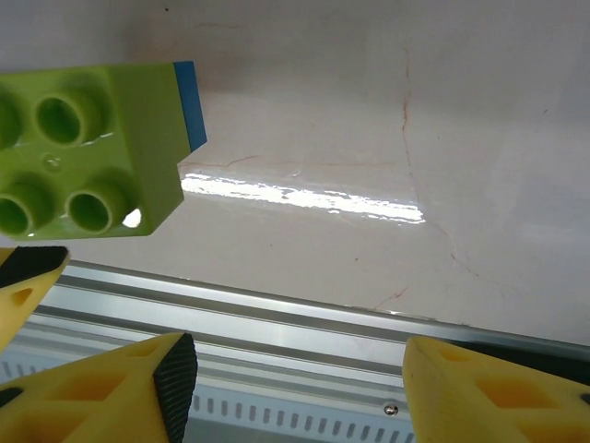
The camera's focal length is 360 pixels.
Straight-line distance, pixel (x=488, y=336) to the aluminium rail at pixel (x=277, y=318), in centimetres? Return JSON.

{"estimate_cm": 13.4}

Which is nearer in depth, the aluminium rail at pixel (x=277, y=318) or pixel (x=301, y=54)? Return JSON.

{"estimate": "pixel (x=301, y=54)"}

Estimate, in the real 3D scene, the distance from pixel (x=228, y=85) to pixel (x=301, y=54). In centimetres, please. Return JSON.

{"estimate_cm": 3.9}

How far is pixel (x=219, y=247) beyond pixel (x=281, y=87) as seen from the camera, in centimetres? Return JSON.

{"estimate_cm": 4.3}

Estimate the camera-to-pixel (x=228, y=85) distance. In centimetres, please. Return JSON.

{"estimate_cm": 17.7}

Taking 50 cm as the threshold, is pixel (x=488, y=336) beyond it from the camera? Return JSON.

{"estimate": false}

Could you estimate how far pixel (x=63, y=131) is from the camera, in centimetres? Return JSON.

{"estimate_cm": 9.2}

